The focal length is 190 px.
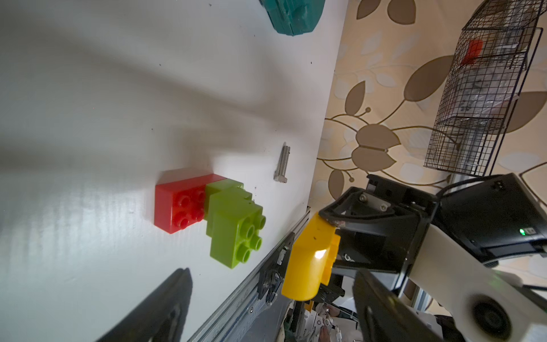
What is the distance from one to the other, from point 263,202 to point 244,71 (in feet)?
0.632

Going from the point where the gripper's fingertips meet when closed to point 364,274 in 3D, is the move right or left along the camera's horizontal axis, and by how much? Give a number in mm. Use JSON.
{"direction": "right", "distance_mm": 42}

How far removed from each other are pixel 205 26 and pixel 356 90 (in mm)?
632

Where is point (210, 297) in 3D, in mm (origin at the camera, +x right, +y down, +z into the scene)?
(-79, 150, 241)

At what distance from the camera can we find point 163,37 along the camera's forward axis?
0.124 m

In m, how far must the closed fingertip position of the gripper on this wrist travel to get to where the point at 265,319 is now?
0.498

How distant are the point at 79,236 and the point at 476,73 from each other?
2.249 feet

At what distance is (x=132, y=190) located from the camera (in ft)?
0.417

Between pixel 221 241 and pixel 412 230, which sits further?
pixel 412 230

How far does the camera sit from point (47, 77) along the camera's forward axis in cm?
8.4

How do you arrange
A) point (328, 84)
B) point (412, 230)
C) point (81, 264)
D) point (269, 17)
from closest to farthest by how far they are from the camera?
point (81, 264) → point (412, 230) → point (269, 17) → point (328, 84)

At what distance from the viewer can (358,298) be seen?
8.9cm

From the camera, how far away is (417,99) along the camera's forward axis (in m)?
0.588

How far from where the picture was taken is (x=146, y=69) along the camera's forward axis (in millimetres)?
119

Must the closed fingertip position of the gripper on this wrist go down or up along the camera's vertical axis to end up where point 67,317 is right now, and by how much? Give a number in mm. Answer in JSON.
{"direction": "down", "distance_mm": 29}

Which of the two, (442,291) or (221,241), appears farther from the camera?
(442,291)

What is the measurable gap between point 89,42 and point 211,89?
0.084 meters

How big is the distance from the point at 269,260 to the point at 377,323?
360 millimetres

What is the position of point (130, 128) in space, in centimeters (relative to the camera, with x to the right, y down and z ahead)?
(-8.8, -2.5, 11.8)

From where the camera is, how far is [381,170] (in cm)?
64.4

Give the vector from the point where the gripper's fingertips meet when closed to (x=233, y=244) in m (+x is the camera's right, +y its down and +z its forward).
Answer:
(-0.025, -0.007, 0.024)

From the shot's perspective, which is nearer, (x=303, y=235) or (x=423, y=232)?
(x=303, y=235)

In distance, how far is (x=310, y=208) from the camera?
757 mm

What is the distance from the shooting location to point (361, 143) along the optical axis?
26.19 inches

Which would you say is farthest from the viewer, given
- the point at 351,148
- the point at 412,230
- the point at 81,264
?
the point at 351,148

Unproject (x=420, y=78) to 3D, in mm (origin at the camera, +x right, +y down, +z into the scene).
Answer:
(450, -265, 581)

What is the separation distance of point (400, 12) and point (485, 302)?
75.9 cm
